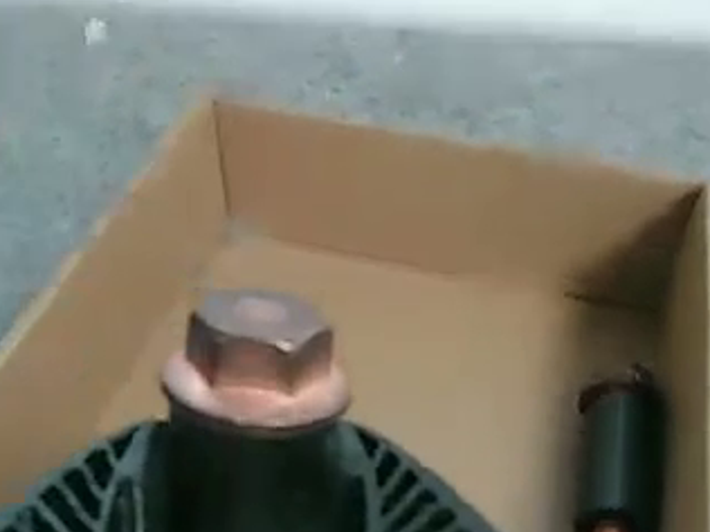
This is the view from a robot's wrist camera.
I want the one farther from the camera, pixel x=688, y=239 or the bolt at x=257, y=353. Reply in plain English. Answer: Comparing pixel x=688, y=239 with the bolt at x=257, y=353, the object at greater depth is pixel x=688, y=239.
Guess how far pixel x=237, y=218 is from the lens. Reply in plain English. Answer: Seen from the camera, pixel x=237, y=218 lies at a depth of 33.6 centimetres.
Give the range difference of pixel x=587, y=301 relative to pixel x=142, y=236. Reply in plain English. Answer: Seen from the camera, pixel x=587, y=301 lies further off than pixel x=142, y=236 by about 4.3 centimetres.
If I'm looking through this camera, how far away is pixel x=421, y=104? Reply in plain English. Answer: In this image, the depth of pixel x=421, y=104 is roughly 41.6 centimetres.
Please verify whether the lens is less than 20 centimetres from pixel x=630, y=297. Answer: no
Give me the direct distance from the bolt at x=257, y=353 to pixel x=421, y=104. Reply in plain English. Answer: The direct distance between the bolt at x=257, y=353 and pixel x=421, y=104 works out to 32.1 centimetres.
